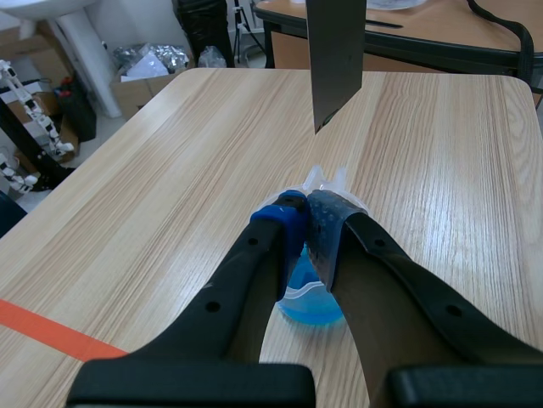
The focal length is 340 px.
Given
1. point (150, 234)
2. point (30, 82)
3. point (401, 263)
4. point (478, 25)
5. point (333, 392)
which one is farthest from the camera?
point (30, 82)

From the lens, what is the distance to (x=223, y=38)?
222.8 centimetres

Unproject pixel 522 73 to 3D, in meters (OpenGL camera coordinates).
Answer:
(0.387, 0.213, -0.515)

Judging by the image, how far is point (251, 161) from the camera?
442 mm

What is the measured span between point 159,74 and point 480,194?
7.004 ft

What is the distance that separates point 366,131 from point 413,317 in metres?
0.414

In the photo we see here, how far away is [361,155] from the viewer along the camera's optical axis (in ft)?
1.375

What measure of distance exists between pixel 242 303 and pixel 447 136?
1.421 ft

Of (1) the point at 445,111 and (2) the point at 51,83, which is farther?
(2) the point at 51,83

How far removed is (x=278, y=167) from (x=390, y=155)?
140 millimetres

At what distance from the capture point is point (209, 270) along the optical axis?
330mm

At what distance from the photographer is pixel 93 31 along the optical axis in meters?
2.018

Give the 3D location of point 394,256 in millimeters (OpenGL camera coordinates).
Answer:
(31, -12, -87)

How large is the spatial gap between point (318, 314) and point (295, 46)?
83.4 centimetres

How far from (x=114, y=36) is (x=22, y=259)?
7.559 feet

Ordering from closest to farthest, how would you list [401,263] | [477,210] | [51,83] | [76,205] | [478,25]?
[401,263] < [477,210] < [76,205] < [478,25] < [51,83]

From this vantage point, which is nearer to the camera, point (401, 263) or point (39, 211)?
point (401, 263)

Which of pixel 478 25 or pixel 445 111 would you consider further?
pixel 478 25

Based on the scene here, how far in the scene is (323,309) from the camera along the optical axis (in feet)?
0.818

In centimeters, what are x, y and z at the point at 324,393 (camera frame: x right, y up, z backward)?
(3.6, -13.3, -24.0)

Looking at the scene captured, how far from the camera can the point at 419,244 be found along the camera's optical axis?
1.044 ft

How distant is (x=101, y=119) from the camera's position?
2.276 metres

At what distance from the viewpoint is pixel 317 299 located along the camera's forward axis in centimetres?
23.8
